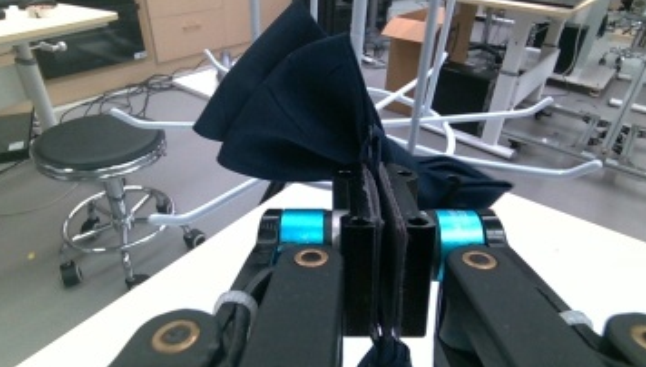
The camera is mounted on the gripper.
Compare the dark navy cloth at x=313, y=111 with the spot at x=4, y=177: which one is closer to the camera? It looks like the dark navy cloth at x=313, y=111 is nearer.
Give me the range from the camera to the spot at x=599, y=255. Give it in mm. Depth: 419 mm.
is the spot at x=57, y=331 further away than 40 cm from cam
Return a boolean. True
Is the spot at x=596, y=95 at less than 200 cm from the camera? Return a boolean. False
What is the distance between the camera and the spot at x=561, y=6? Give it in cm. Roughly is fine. Maybe 151 cm.
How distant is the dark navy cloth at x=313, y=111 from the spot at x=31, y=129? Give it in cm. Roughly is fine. I get 222 cm.
